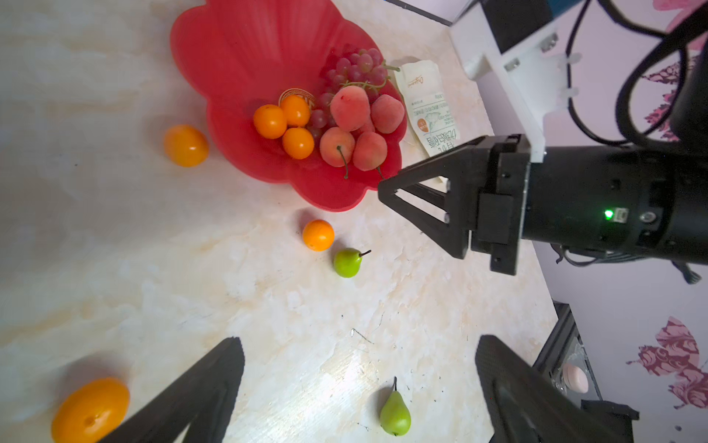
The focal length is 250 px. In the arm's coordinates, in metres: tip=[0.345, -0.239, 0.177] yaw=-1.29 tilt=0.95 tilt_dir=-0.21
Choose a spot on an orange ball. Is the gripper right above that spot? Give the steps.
Orange ball: pixel (269, 117)
Spot straight below the gripper: (255, 325)
Offset right in the image ≈ -0.017 m, after correcting for the viewing angle (in raw pixels, the point is right of the landing spot)
Offset up in the image ≈ 0.181 m
Image right, in the arm's axes = (cos(yaw), sin(yaw)) = (cos(-1.29), sin(-1.29)) = (0.277, -0.961)
Image up, in the arm's axes = (-sin(yaw), cos(yaw)) = (0.961, 0.277)
Move = offset right * image right + offset up * image up = -0.017 * (0.277, -0.961) + 0.181 * (0.961, 0.277) = (0.169, 0.066) m
Goal = tip + move = (0.345, -0.239) + (0.169, 0.066) = (0.514, -0.173) m
Distance to move = sqrt(0.169^2 + 0.066^2) = 0.181 m
Lined up (within 0.02 m)? 0.181 >= 0.02, so no
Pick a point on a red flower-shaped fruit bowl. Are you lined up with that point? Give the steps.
Red flower-shaped fruit bowl: pixel (249, 48)
Spot straight below the gripper: (255, 325)
Offset right in the image ≈ -0.044 m
Offset up in the image ≈ 0.256 m
Image right, in the arm's axes = (cos(yaw), sin(yaw)) = (cos(-1.29), sin(-1.29)) = (0.277, -0.961)
Image up, in the arm's axes = (-sin(yaw), cos(yaw)) = (0.961, 0.277)
Move = offset right * image right + offset up * image up = -0.044 * (0.277, -0.961) + 0.256 * (0.961, 0.277) = (0.234, 0.113) m
Goal = tip + move = (0.345, -0.239) + (0.234, 0.113) = (0.579, -0.126) m
Distance to move = sqrt(0.234^2 + 0.113^2) = 0.260 m
Lined up (within 0.02 m)? 0.260 >= 0.02, so no
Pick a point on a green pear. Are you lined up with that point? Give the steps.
Green pear: pixel (394, 417)
Spot straight below the gripper: (255, 325)
Offset right in the image ≈ 0.145 m
Offset up in the image ≈ -0.088 m
Image right, in the arm's axes = (cos(yaw), sin(yaw)) = (cos(-1.29), sin(-1.29)) = (0.277, -0.961)
Image up, in the arm's axes = (-sin(yaw), cos(yaw)) = (0.961, 0.277)
Move = offset right * image right + offset up * image up = 0.145 * (0.277, -0.961) + (-0.088) * (0.961, 0.277) = (-0.044, -0.164) m
Goal = tip + move = (0.345, -0.239) + (-0.044, -0.164) = (0.301, -0.403) m
Distance to move = sqrt((-0.044)^2 + (-0.164)^2) = 0.170 m
Lined up (within 0.02 m)? 0.170 >= 0.02, so no
